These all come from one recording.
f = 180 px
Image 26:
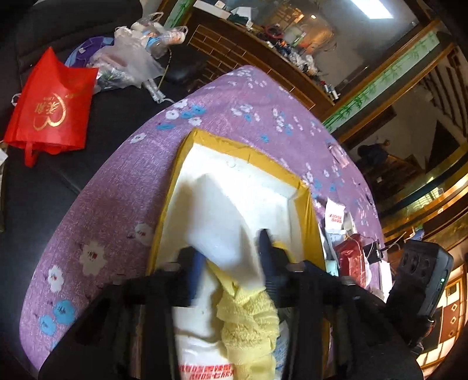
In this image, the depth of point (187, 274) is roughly 3.0 inches.
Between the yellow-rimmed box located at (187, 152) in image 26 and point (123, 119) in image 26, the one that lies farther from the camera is point (123, 119) in image 26.
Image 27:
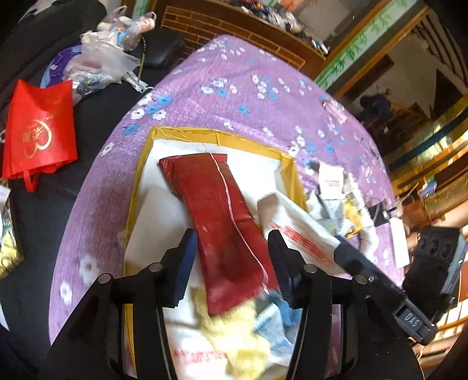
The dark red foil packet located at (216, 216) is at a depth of 5.6 inches.
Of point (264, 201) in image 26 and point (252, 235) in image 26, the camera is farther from point (264, 201) in image 26.
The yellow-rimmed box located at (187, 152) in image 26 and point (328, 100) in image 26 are 49.2 inches apart.
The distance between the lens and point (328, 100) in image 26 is 39.5 inches.
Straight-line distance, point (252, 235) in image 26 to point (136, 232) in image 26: 4.9 inches.
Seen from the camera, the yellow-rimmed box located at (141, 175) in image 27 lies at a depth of 5.8 inches.
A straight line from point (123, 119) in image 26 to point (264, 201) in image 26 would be 23.6 inches long.
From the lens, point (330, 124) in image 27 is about 18.3 inches away.
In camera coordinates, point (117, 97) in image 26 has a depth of 21.7 inches.
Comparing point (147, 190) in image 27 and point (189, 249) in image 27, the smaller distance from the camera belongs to point (189, 249) in image 27.
